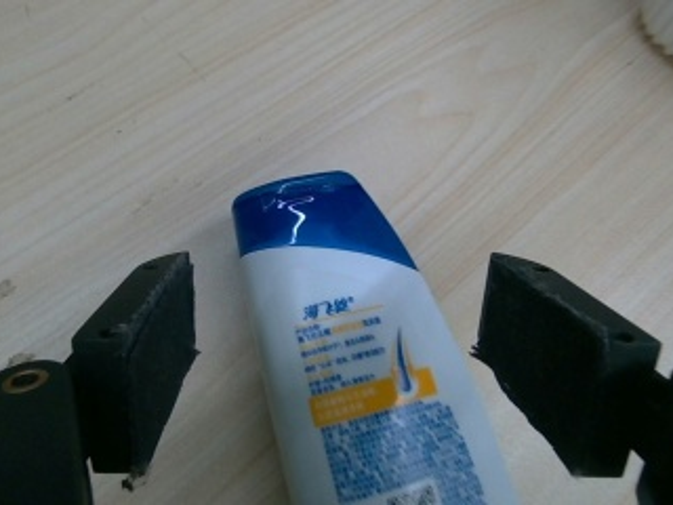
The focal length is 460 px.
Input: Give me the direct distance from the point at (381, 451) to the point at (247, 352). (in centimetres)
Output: ~5.9 centimetres
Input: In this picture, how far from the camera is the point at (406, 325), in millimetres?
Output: Roughly 130 millimetres from the viewpoint.
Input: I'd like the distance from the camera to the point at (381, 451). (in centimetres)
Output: Approximately 11.5 centimetres.
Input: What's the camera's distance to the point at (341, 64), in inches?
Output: Maybe 7.8 inches.
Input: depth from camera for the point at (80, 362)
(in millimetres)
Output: It's 64 millimetres away.
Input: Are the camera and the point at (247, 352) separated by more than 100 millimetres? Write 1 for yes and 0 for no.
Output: 1
